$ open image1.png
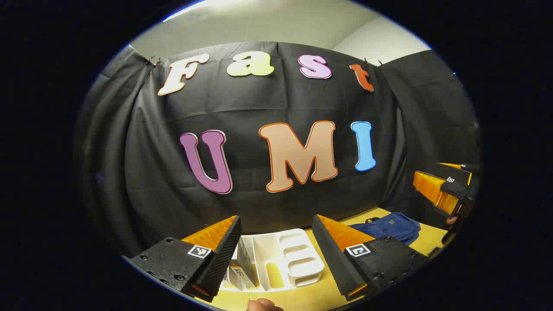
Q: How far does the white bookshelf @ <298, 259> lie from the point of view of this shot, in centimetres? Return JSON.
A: {"answer_cm": 30.5}
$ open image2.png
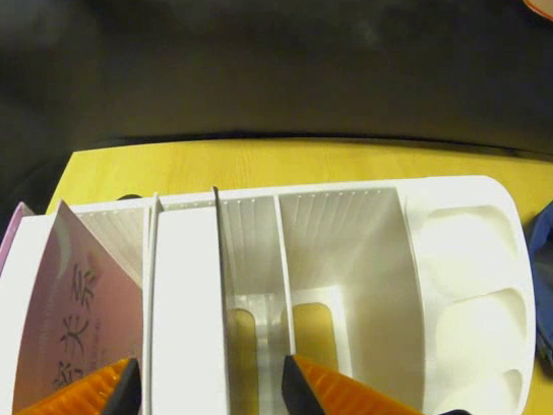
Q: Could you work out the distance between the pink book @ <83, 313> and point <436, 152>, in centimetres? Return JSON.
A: {"answer_cm": 54.4}
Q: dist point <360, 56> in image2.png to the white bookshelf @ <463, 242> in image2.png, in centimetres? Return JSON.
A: {"answer_cm": 23.6}
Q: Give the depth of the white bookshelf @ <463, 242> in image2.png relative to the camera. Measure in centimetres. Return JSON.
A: {"answer_cm": 21.4}
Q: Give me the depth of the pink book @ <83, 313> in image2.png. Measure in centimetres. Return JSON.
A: {"answer_cm": 14.2}
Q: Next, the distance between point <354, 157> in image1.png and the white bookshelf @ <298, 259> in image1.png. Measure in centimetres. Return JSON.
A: {"answer_cm": 61.3}
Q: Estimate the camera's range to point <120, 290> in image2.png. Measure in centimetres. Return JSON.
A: {"answer_cm": 19.8}
